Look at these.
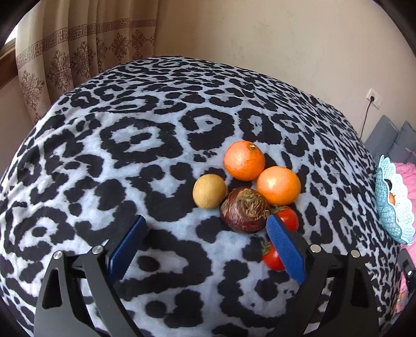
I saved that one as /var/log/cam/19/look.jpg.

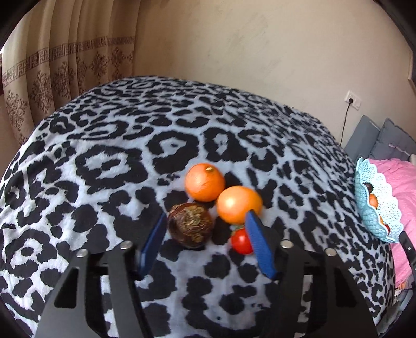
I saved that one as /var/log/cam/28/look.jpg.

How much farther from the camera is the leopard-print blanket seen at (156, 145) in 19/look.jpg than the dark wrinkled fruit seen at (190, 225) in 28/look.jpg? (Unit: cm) 4 centimeters
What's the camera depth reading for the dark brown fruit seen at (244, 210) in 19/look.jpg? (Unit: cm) About 11 centimeters
